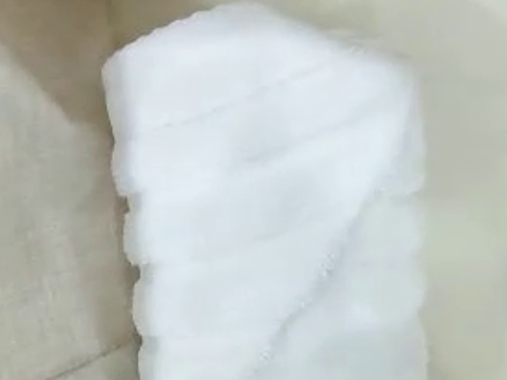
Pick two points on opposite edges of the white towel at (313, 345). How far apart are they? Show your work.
Real size ≈ 8.0 cm
Endpoints: (140, 366), (422, 333)
Apparent size = √((422 − 140)² + (366 − 333)²) = 284 px
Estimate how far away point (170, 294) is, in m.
0.171
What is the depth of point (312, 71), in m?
0.146
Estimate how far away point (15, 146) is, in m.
0.162
